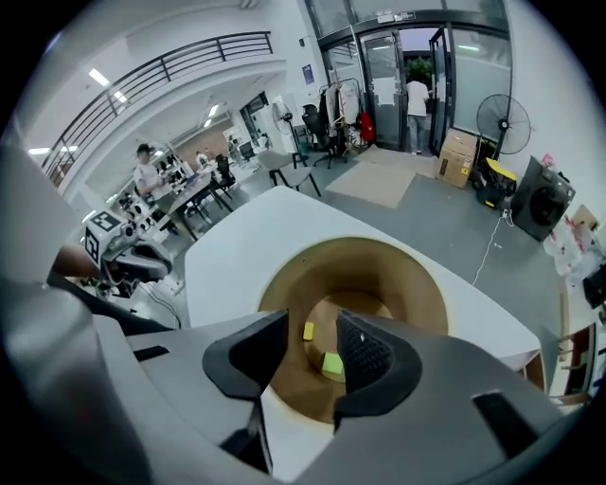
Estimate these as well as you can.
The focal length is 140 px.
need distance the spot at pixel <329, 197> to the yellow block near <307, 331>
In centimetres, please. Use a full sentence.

The real-world distance between the spot at pixel <329, 197> and the yellow block near <307, 331> is approximately 183 cm.

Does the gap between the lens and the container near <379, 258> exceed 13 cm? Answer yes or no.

yes

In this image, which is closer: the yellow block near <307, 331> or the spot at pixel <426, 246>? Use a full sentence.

Between the yellow block near <307, 331> and the spot at pixel <426, 246>, the one more in the foreground is the yellow block near <307, 331>.

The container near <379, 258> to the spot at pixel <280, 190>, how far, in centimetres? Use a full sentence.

In the real scene, the container near <379, 258> and the spot at pixel <280, 190> are separated by 62 cm, point to point.

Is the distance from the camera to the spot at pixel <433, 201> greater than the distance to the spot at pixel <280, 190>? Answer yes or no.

yes

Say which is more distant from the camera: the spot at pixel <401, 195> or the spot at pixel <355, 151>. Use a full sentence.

As for the spot at pixel <401, 195> and the spot at pixel <355, 151>, the farther away is the spot at pixel <355, 151>.

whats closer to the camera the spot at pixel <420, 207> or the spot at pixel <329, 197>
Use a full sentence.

Depth-wise, of the spot at pixel <420, 207> and the spot at pixel <329, 197>, the nearer is the spot at pixel <420, 207>.

